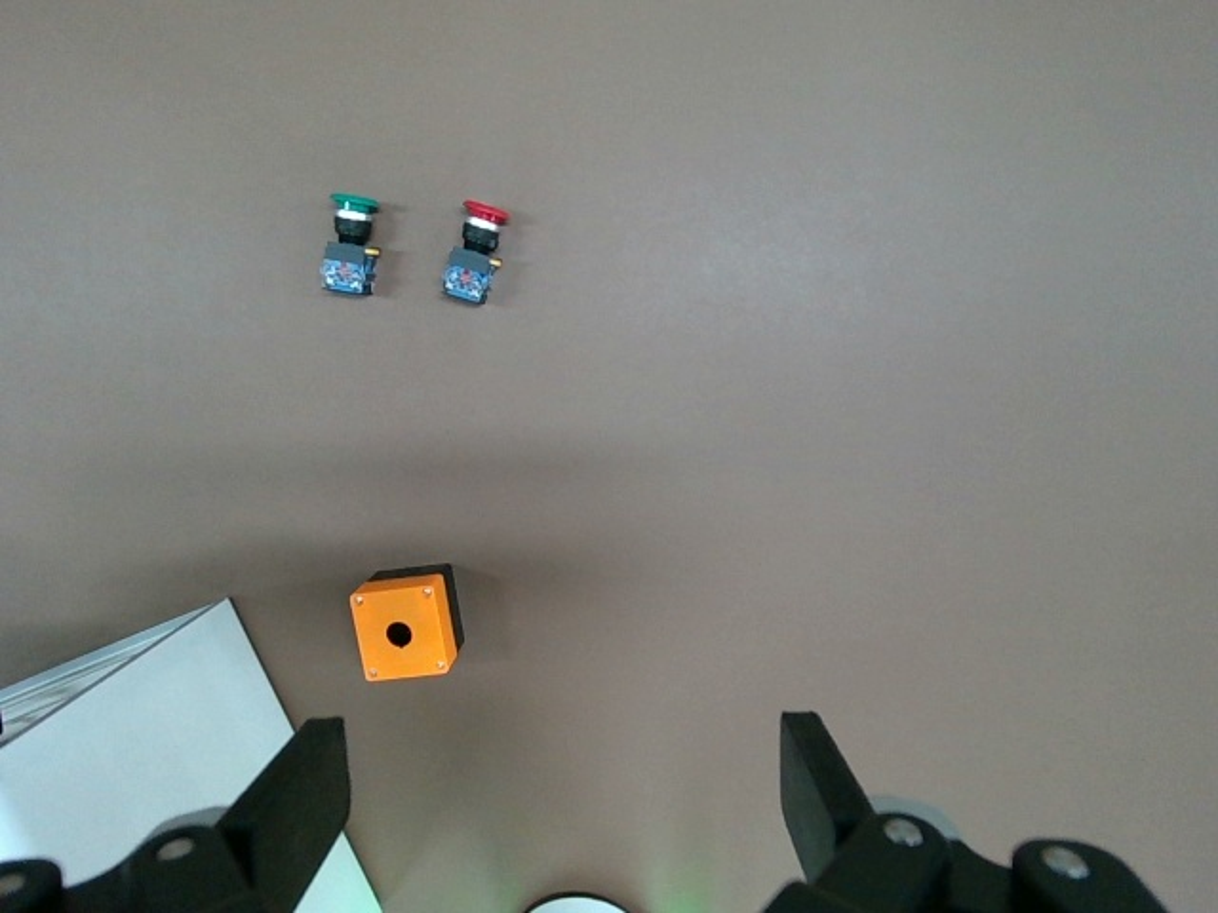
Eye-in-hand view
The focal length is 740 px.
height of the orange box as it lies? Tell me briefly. The orange box rises 64 mm from the table.
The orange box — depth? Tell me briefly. The orange box lies at roughly 613 mm from the camera.
